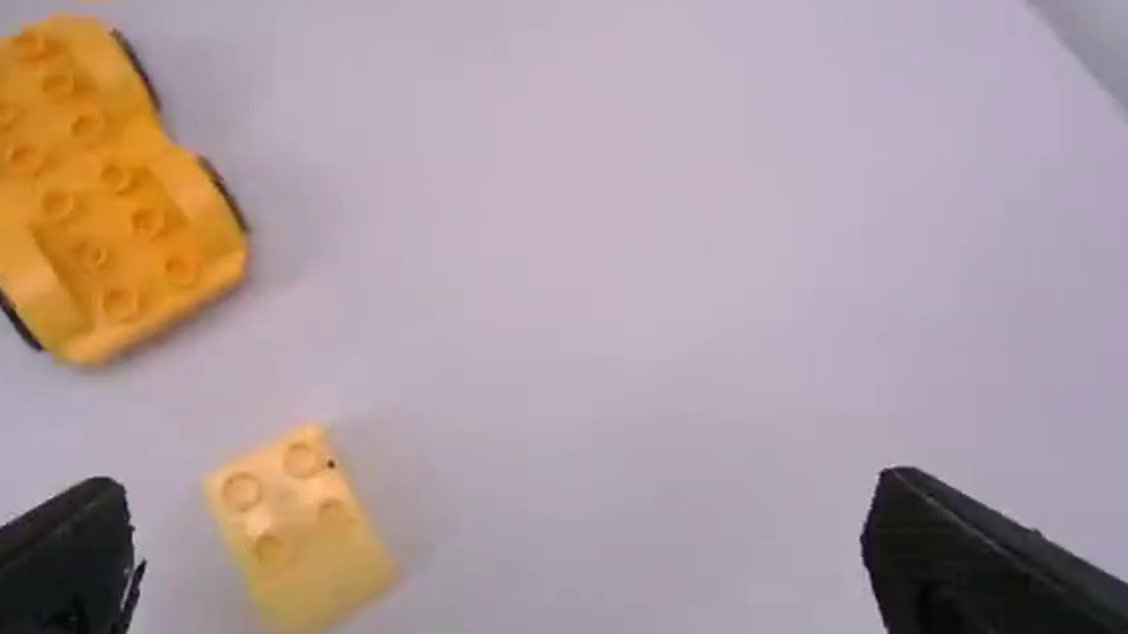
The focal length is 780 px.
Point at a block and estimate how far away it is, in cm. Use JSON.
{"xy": [305, 546], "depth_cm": 19.2}
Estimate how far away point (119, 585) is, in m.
0.093
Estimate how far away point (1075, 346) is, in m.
0.298
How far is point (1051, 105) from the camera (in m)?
0.346
